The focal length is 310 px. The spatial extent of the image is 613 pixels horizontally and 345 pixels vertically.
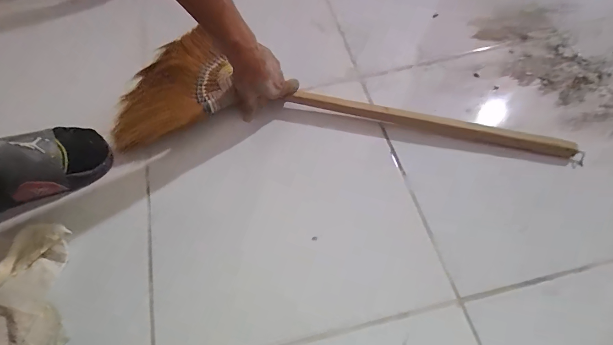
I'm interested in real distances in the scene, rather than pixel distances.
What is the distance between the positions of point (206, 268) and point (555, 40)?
76.7 cm

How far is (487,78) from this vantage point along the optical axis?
59.9cm

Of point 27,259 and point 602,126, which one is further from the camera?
point 602,126

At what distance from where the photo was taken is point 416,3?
27.76 inches

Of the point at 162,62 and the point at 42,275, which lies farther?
the point at 162,62

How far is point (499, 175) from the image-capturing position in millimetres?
524

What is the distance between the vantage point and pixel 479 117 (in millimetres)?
571

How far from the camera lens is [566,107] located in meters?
0.562

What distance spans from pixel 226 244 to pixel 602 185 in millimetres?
594

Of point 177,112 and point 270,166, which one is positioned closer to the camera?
point 177,112

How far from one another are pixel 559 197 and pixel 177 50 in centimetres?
67.9

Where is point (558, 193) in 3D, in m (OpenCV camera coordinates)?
(0.386, 0.033, 0.503)

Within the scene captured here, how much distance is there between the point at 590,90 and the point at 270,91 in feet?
1.837

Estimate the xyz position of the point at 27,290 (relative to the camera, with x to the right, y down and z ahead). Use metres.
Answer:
(-0.382, 0.161, 0.400)

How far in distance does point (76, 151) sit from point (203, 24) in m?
0.328

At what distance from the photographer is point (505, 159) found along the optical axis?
1.690 feet

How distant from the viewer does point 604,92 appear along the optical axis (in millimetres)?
572

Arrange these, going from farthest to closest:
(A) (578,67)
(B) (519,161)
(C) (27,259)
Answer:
(A) (578,67) → (B) (519,161) → (C) (27,259)

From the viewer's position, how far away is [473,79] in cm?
58.7

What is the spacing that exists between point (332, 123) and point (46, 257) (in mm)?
482

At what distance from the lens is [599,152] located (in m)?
0.508

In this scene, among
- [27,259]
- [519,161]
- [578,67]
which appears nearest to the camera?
[27,259]

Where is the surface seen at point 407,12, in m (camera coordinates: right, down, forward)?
(0.230, -0.370, 0.745)
